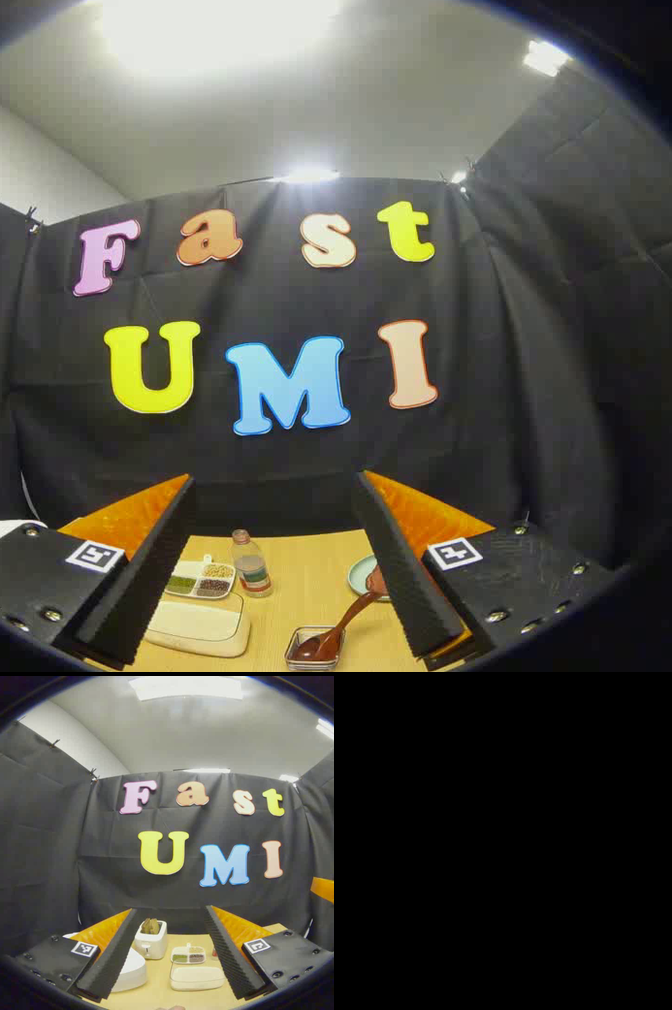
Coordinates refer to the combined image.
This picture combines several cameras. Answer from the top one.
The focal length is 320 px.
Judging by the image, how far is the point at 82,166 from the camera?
1446mm

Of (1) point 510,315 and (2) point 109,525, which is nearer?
(2) point 109,525

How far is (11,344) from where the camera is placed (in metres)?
0.64

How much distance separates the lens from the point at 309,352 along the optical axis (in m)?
0.91

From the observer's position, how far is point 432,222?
1.12 metres

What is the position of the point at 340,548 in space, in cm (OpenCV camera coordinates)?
(4.0, 58.3, 59.7)

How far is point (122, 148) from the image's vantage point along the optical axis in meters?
1.49

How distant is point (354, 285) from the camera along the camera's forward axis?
995mm

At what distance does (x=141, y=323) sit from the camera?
33.21 inches

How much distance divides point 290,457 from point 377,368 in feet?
1.28

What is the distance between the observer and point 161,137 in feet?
5.11

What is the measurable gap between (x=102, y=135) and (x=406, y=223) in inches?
86.75

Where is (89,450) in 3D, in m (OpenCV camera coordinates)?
(-0.764, 0.420, 0.696)

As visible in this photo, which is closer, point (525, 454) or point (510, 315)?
point (525, 454)

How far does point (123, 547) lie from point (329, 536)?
2.606 ft

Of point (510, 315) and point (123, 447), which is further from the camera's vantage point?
point (510, 315)

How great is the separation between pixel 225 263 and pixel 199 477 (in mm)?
773
